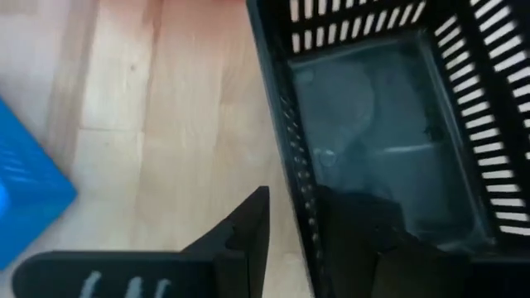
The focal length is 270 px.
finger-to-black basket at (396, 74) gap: 0.104 m
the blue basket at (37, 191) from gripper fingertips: 0.132 m
